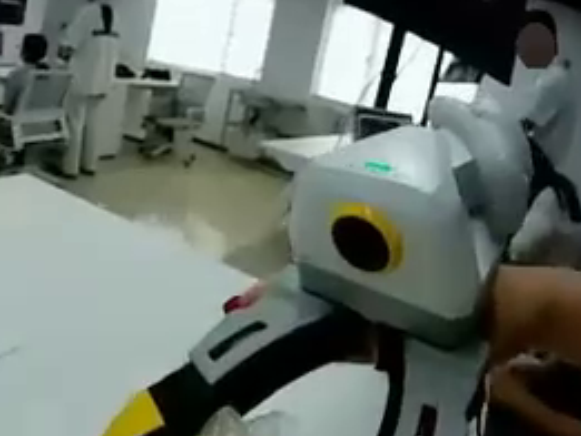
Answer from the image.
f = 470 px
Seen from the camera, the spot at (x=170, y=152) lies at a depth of 491.8 centimeters.
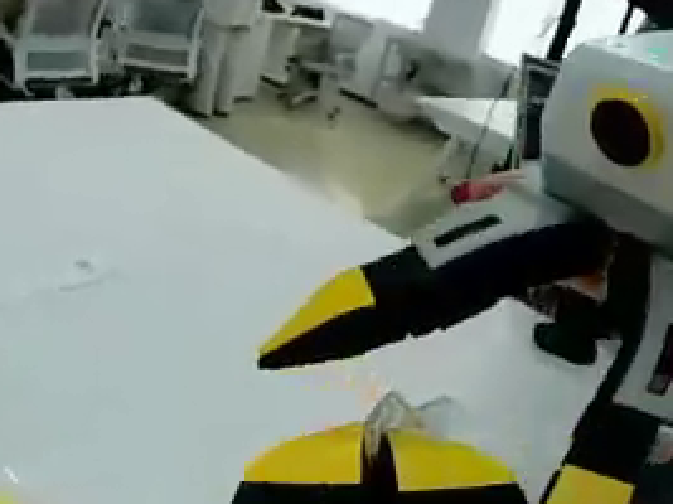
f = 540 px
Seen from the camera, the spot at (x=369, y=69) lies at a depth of 506.5 centimeters.
